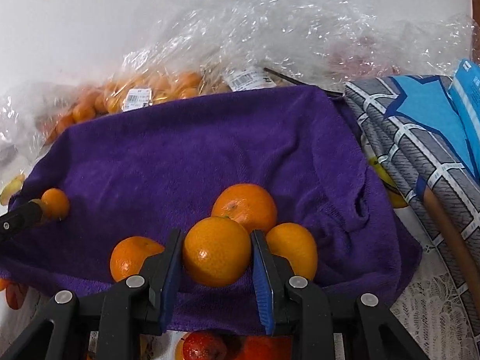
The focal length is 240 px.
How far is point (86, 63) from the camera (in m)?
0.39
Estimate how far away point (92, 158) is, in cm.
27.3
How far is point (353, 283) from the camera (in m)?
0.09
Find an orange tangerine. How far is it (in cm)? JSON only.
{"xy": [216, 250], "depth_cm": 10.0}
